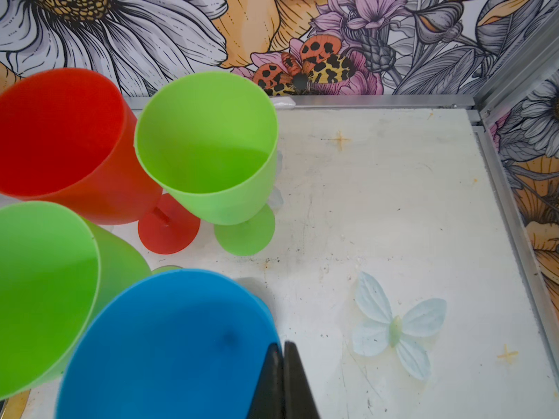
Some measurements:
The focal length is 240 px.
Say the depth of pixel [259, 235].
28.8 cm
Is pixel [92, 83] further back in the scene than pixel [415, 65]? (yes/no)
No
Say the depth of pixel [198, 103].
16.7 cm
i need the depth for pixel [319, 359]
24.3 cm
